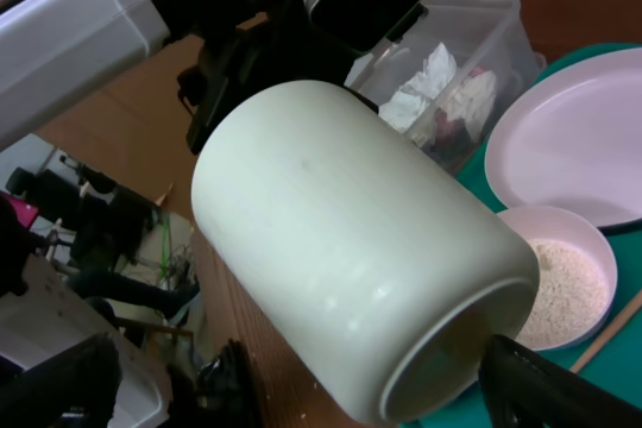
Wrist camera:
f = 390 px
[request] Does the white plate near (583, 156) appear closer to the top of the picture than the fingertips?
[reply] Yes
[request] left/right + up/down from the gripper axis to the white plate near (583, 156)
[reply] Right 261 millimeters, down 28 millimeters
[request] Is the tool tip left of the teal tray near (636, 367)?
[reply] Yes
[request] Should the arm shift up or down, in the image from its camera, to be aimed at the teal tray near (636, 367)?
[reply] Down
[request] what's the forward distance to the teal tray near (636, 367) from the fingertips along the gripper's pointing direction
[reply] 126 millimeters
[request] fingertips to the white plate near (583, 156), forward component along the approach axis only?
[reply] 273 millimeters
